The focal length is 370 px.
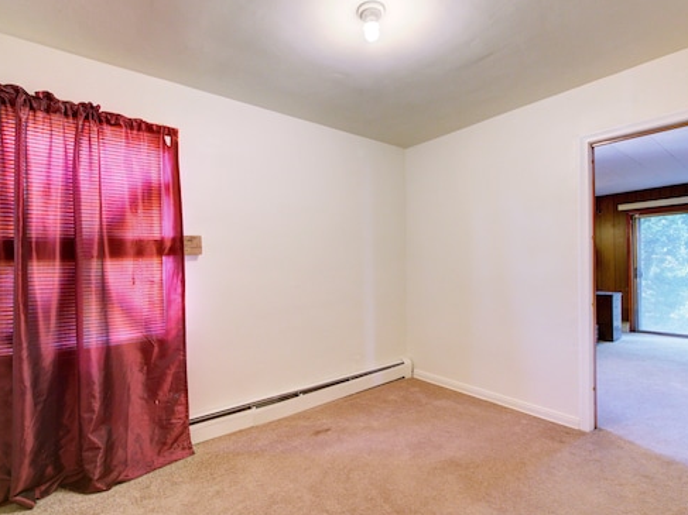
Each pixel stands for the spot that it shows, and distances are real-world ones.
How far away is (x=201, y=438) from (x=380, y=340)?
182 centimetres

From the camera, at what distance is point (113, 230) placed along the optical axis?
212 cm

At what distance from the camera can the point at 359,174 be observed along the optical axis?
3510 mm

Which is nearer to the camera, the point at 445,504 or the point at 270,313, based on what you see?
the point at 445,504

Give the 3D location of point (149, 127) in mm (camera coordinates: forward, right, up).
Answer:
(2280, -1193, 793)

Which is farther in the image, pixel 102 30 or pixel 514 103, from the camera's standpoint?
pixel 514 103

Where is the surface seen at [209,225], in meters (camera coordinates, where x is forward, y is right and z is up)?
(2.58, -0.94, 0.22)

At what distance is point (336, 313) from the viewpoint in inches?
130

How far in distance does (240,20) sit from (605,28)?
73.0 inches

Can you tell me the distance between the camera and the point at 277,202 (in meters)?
2.94

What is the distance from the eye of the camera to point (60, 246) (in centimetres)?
195

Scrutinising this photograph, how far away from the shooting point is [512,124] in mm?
2963

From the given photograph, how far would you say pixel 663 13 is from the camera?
180 centimetres

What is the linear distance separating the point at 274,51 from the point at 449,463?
8.48ft

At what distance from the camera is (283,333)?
2943 millimetres

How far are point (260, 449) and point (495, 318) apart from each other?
2091 millimetres

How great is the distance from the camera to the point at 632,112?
7.69ft

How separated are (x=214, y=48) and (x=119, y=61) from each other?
0.61 m

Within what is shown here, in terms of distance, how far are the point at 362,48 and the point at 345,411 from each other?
8.37ft

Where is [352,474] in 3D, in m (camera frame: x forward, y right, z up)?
(2.04, 0.05, -1.23)
